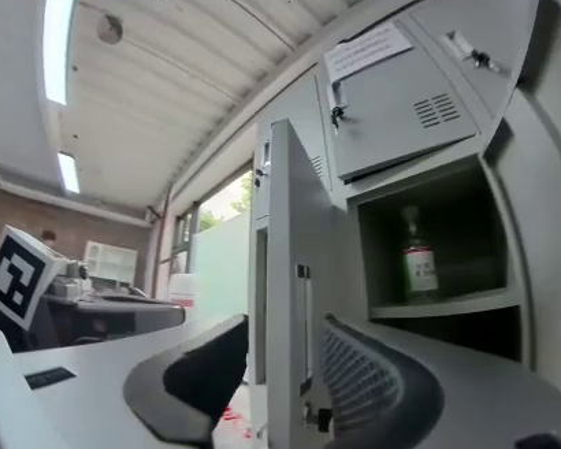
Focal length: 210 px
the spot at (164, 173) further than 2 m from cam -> Yes
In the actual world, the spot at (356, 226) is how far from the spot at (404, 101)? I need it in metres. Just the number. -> 0.27
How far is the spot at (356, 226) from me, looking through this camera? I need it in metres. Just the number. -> 0.38
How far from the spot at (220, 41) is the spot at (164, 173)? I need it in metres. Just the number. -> 1.95
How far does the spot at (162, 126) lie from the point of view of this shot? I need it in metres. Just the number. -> 1.92
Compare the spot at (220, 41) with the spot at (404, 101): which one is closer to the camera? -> spot at (404, 101)
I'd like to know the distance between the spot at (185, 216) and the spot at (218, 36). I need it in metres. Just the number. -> 2.75
